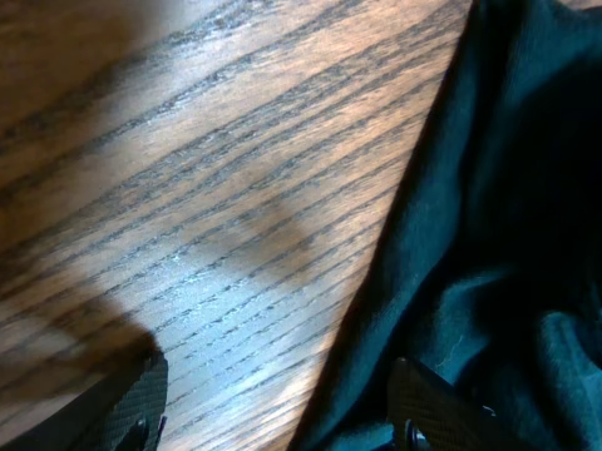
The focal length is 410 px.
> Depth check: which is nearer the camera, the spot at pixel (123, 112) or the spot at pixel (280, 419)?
The spot at pixel (123, 112)
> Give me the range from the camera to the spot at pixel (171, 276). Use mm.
Approx. 84 millimeters
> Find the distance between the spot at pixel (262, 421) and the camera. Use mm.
Approx. 122 millimeters
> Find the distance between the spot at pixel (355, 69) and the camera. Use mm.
Approx. 83 millimeters
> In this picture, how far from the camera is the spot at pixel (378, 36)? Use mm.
Approx. 83 millimeters
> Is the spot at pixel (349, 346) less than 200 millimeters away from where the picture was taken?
Yes
